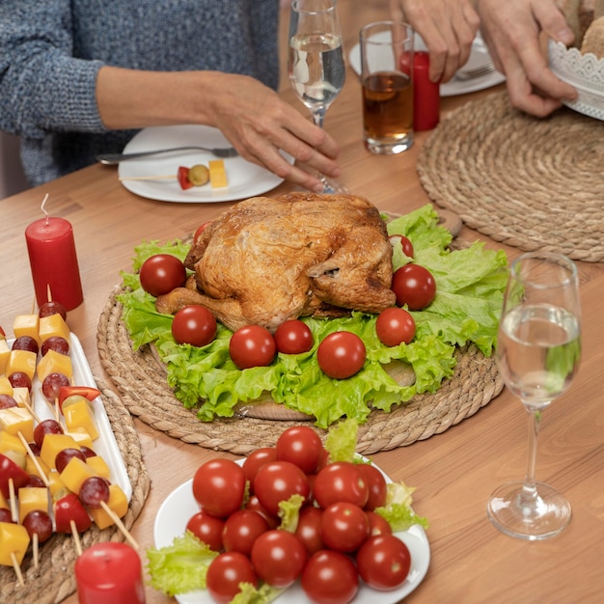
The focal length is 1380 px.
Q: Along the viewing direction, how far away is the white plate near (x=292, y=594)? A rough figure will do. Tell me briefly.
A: Somewhere near 1.1 metres.
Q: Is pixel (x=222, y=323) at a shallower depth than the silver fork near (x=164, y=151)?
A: yes
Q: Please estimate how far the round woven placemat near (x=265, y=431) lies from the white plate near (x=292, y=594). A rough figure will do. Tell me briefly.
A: Roughly 0.2 metres in a straight line.
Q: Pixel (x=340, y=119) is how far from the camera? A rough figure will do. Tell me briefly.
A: Approximately 1.8 metres.
